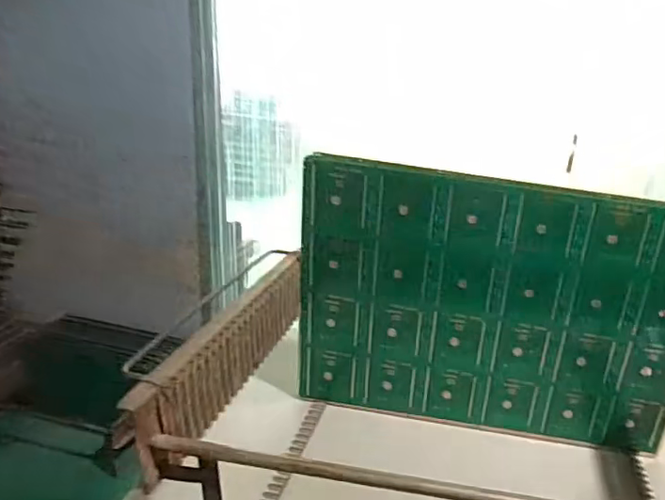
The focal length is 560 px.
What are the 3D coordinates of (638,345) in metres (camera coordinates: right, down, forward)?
(0.390, 0.120, 0.654)

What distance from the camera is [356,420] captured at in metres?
0.740

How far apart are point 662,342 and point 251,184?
1.363 meters

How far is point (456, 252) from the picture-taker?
0.686 metres

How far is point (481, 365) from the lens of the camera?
724 mm

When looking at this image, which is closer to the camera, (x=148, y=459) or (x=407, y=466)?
(x=148, y=459)

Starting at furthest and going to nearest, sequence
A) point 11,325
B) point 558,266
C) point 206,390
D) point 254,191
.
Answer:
point 11,325 > point 254,191 > point 558,266 > point 206,390

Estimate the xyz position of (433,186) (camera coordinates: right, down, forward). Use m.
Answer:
(0.124, -0.074, 0.671)

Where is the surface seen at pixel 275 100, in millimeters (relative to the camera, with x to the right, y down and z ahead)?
(-145, -415, 1700)

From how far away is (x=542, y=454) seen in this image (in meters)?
0.735

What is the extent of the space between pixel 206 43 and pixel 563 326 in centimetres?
137.1

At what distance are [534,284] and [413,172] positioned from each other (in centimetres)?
20.4

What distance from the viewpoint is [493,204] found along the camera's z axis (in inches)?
25.77

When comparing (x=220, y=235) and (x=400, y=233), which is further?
(x=220, y=235)

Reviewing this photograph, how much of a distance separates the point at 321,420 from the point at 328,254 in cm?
22.5

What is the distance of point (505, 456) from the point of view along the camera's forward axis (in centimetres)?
75.1

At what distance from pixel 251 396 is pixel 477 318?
342 mm

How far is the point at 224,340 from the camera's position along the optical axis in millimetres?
559

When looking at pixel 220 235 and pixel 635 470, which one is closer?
pixel 635 470

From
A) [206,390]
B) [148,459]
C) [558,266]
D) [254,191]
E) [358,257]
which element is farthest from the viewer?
[254,191]

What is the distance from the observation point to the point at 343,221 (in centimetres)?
71.4

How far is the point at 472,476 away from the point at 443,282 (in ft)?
0.940

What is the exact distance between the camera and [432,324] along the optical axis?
722mm
